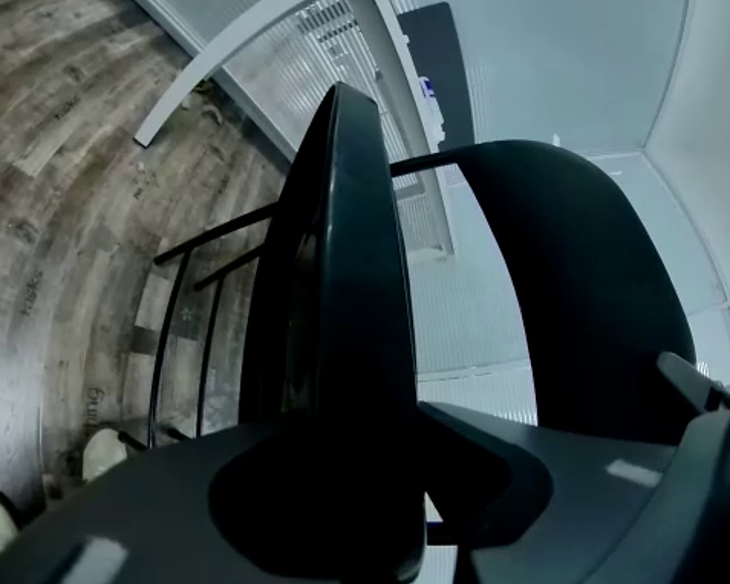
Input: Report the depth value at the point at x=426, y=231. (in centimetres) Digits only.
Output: 120.3
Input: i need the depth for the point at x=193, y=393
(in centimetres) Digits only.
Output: 54.2
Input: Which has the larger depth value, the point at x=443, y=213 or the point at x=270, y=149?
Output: point at x=270, y=149
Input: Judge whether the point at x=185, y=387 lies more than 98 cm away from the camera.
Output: no
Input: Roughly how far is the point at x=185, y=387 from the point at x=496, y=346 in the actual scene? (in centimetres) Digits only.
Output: 120.2
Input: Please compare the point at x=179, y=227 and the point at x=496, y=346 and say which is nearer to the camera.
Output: point at x=179, y=227
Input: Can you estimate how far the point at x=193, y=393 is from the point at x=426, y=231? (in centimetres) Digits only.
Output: 121.8
